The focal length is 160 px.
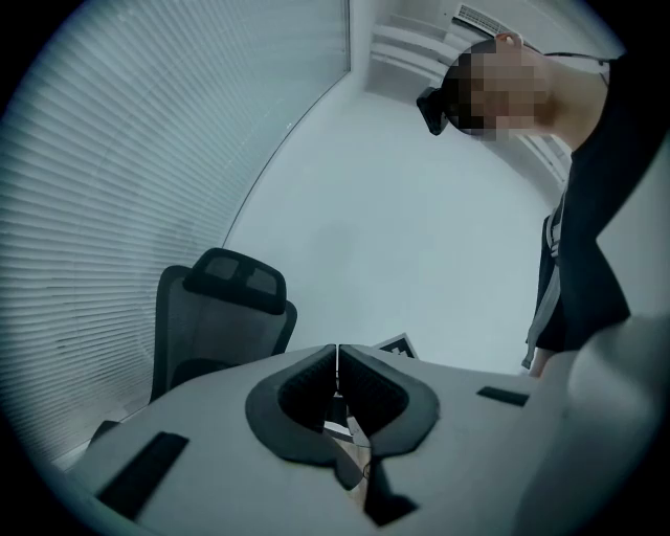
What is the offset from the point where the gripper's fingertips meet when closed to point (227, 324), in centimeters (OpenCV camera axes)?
(-39.9, 15.3, 37.7)

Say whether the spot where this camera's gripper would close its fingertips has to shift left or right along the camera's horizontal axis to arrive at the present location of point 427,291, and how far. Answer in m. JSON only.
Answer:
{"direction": "right", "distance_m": 0.446}

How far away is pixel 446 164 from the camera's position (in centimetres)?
77.5

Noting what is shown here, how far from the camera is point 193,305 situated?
42.0cm

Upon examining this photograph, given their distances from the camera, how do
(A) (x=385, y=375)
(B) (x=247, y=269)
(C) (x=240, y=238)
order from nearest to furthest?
(A) (x=385, y=375) < (B) (x=247, y=269) < (C) (x=240, y=238)

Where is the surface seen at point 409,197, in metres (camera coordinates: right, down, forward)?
(0.389, -0.369, 0.751)

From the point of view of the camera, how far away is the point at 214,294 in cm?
47.2

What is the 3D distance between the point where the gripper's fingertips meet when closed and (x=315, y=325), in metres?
0.62

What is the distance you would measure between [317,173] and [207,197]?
0.51 m

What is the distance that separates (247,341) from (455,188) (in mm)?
1320

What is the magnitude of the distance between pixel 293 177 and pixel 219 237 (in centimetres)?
45.5

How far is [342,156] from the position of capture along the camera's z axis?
751 millimetres

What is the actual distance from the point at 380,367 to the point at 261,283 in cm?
58.3

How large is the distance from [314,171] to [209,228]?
55.9 centimetres

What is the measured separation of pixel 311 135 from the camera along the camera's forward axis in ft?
2.41

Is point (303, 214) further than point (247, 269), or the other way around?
point (303, 214)

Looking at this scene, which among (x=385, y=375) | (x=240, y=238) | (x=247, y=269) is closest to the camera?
(x=385, y=375)

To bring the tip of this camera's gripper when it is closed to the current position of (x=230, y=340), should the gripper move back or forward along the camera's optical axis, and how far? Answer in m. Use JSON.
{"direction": "forward", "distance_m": 0.366}

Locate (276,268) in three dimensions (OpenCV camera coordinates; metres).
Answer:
(-0.266, 0.007, 0.685)

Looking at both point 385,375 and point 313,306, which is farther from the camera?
point 313,306

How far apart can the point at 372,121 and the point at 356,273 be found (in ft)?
3.29

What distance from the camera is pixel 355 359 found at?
84 millimetres

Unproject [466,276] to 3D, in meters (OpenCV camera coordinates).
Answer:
(0.717, 0.055, 0.726)

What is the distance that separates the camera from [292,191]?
2.328ft

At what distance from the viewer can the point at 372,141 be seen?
78.4 cm

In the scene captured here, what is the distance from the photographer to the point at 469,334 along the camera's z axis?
70.2cm
